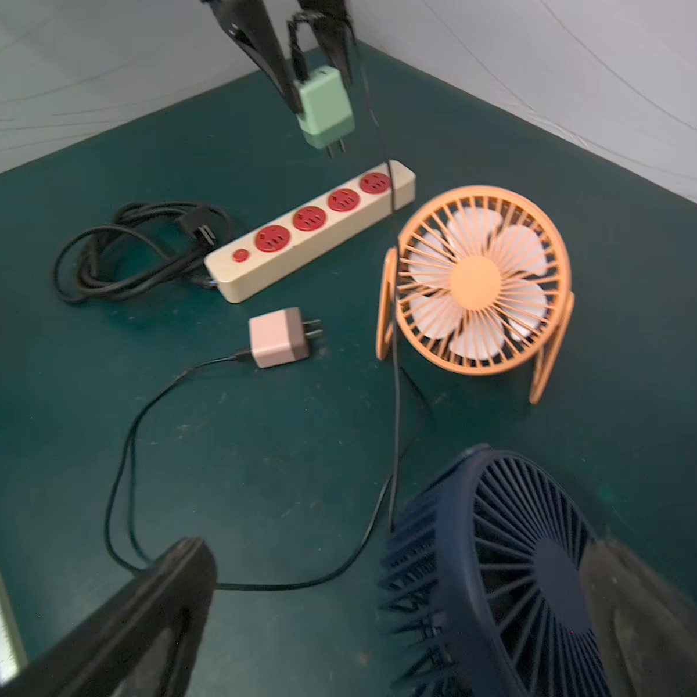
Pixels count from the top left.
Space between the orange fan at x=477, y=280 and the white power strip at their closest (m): 0.05 m
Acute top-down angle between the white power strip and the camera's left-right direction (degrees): 37°
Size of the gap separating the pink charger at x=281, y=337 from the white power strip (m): 0.04 m
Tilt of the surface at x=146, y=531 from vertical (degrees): 90°
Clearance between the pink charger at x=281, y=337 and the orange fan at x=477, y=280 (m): 0.07 m
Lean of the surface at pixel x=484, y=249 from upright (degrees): 56°
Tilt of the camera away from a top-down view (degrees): 36°
